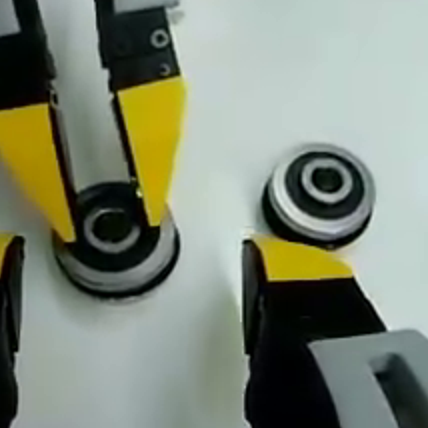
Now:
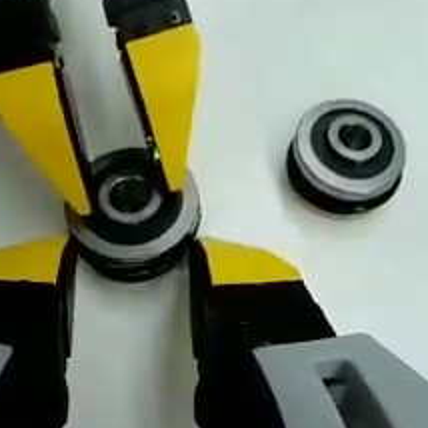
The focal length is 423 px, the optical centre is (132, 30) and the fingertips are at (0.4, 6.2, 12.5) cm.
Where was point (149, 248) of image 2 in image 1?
[127, 276]
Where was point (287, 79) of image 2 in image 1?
[267, 118]
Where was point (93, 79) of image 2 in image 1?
[83, 113]
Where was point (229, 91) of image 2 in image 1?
[211, 130]
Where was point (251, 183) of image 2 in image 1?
[227, 218]
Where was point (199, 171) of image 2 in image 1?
[177, 208]
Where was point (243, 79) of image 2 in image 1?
[224, 118]
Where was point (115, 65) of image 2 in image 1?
[105, 104]
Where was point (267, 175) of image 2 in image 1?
[242, 211]
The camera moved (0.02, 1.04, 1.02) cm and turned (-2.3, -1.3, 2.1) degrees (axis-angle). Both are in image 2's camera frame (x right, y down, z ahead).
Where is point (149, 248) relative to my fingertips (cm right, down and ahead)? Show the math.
Same point in image 1: (127, 276)
Lens distortion: too large to triangulate
Depth by eye ≈ 10.7 cm
Right of the camera ≈ 0.5 cm
Down from the camera ≈ 6.1 cm
Offset = (right, down, depth) − fingertips = (0.5, 6.1, 10.7) − (0.4, 6.2, 12.5) = (0.1, -0.1, -1.8) cm
Between the fingers? yes
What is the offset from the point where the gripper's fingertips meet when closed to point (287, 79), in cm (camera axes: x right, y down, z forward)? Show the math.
Same point in image 1: (267, 118)
Lens distortion: too large to triangulate
Depth by eye ≈ 17.8 cm
Right of the camera ≈ 6.8 cm
Down from the camera ≈ 2.2 cm
Offset = (right, down, depth) − fingertips = (6.8, 2.2, 17.8) − (0.4, 6.2, 12.5) = (6.4, -4.0, 5.3) cm
Between the fingers? no
